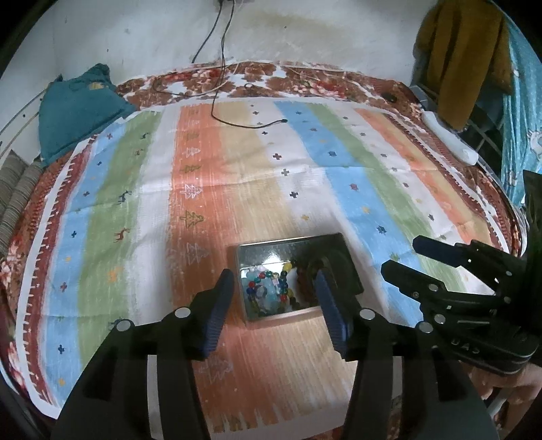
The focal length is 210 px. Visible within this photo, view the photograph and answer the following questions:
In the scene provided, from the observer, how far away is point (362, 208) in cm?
38.9

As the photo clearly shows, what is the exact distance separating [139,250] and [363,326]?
317 millimetres

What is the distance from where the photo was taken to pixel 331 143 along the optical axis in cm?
51.1

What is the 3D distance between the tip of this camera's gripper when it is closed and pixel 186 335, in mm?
71

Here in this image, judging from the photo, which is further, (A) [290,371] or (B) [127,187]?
(B) [127,187]

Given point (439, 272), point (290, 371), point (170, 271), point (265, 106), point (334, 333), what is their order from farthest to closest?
point (265, 106) → point (439, 272) → point (170, 271) → point (290, 371) → point (334, 333)

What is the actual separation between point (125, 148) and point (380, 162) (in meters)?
0.691

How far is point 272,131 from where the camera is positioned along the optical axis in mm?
513

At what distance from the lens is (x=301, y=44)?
29.12 inches

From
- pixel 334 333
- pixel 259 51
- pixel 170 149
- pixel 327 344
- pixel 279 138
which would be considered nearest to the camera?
pixel 334 333

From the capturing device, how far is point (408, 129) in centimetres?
73.0

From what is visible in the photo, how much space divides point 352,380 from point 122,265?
0.363m

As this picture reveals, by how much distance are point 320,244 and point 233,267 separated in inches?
4.95

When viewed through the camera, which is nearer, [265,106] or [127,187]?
[127,187]

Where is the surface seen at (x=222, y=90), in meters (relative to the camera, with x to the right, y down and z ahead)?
(-0.197, -0.504, 0.655)

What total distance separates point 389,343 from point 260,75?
971 mm

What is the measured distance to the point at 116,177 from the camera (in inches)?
14.17

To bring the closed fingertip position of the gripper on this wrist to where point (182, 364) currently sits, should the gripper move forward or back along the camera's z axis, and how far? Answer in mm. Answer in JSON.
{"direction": "back", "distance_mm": 78}

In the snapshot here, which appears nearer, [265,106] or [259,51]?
[265,106]

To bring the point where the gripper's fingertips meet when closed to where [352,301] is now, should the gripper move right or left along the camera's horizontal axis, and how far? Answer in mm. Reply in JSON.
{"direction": "right", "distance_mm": 37}

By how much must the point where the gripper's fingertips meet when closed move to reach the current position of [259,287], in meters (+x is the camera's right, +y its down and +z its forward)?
(-0.020, 0.051, 0.139)

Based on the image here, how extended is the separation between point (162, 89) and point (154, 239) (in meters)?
0.717

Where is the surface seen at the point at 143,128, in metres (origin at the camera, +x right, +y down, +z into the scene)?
(-0.382, -0.279, 0.475)

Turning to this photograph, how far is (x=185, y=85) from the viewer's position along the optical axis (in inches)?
25.28

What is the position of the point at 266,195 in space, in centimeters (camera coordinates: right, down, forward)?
(-1.5, -5.2, 38.0)

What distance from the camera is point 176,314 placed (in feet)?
0.257

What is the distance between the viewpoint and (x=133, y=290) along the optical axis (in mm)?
236
